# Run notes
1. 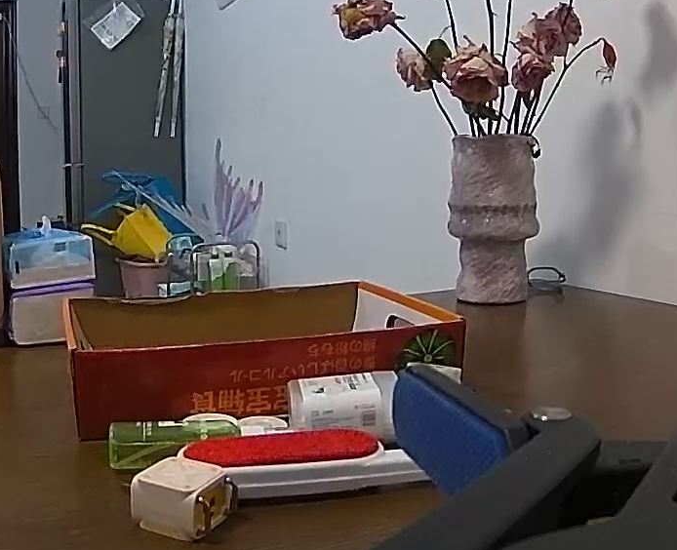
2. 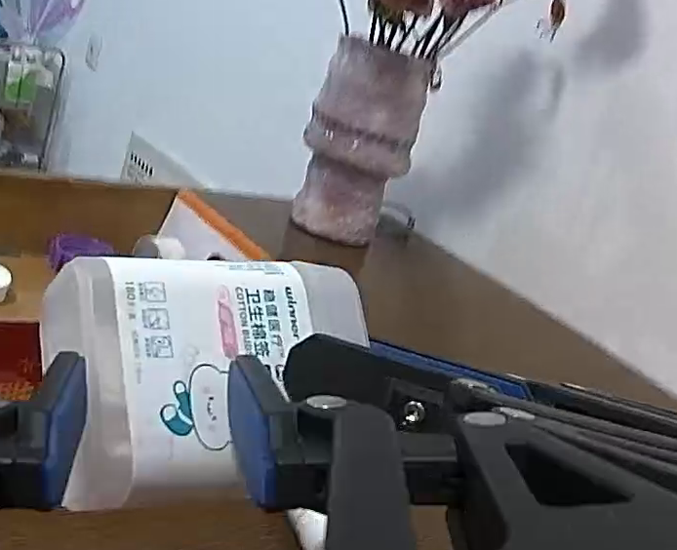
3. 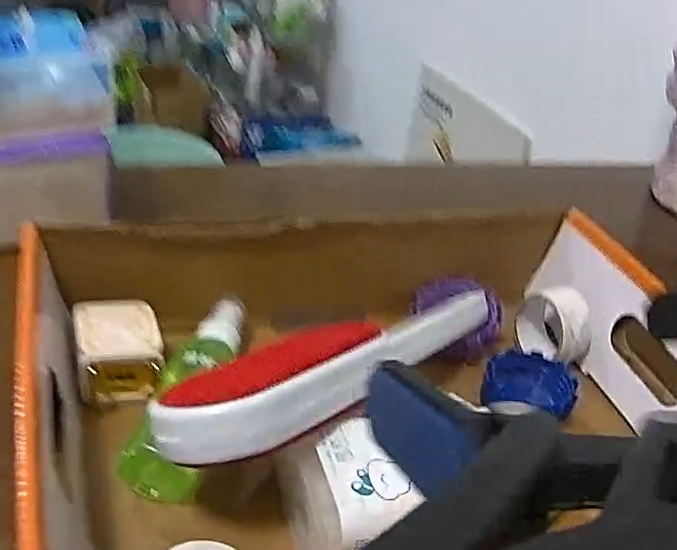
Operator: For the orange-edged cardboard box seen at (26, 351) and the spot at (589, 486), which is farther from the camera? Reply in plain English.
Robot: I think the orange-edged cardboard box seen at (26, 351).
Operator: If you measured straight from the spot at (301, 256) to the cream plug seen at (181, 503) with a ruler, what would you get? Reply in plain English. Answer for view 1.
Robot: ~1.881 m
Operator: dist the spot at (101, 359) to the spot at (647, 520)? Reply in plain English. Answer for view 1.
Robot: About 0.478 m apart.
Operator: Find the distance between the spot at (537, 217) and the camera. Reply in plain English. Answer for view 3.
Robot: Maybe 0.448 m.
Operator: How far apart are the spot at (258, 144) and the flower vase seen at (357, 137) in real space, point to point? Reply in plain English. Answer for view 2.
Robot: Roughly 0.577 m.
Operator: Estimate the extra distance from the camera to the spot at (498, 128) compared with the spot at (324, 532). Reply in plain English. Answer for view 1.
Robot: Around 0.626 m deeper.
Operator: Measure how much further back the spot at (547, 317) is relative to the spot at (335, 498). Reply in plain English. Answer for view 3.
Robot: 0.149 m, approximately.
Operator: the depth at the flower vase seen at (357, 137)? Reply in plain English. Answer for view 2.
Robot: The flower vase seen at (357, 137) sits about 0.835 m away.
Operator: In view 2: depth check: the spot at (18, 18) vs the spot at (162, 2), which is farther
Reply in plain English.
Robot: Looks like the spot at (18, 18).
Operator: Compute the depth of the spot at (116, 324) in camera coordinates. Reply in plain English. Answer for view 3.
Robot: Depth: 0.337 m.
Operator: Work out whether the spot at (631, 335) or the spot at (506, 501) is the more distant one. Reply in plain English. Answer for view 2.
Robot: Farther: the spot at (631, 335)
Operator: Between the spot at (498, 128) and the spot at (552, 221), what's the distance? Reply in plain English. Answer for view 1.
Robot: roughly 0.277 m
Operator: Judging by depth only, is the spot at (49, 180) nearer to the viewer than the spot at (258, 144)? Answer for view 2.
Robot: yes
